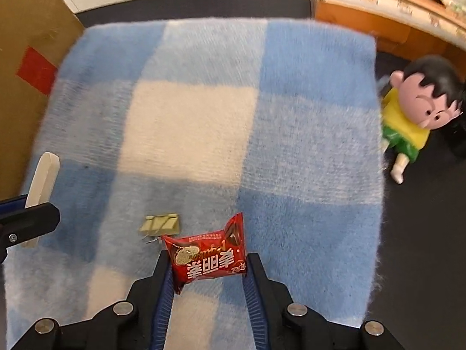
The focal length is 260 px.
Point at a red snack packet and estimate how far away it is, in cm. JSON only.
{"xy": [205, 260], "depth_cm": 11.0}
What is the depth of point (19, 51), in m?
0.212
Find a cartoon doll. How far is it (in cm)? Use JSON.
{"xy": [415, 110], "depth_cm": 17.8}
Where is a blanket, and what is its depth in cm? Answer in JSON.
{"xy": [312, 161], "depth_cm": 22.5}
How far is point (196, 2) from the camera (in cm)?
32.8
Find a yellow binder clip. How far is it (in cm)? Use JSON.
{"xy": [160, 224], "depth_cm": 22.9}
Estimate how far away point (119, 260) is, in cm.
23.9
